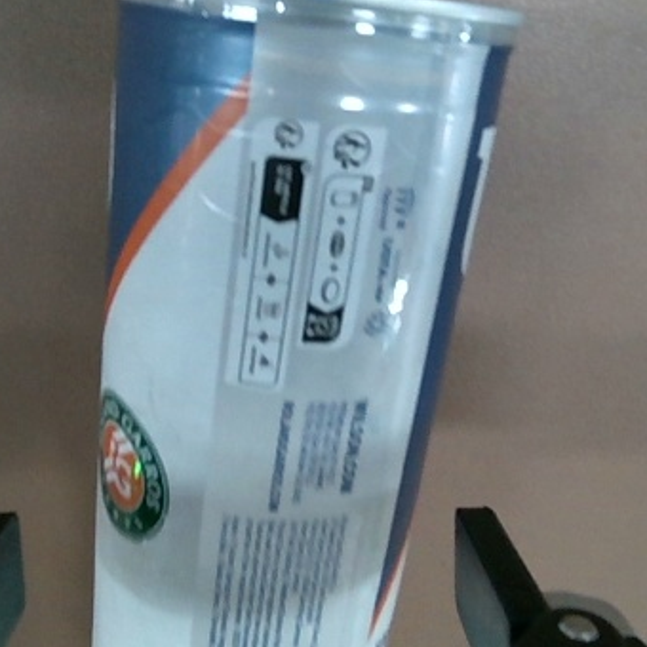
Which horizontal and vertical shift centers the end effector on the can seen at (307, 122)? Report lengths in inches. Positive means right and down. 0.5, -3.4
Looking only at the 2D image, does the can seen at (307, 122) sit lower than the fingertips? no
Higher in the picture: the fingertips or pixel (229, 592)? the fingertips
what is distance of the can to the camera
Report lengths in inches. 4.4
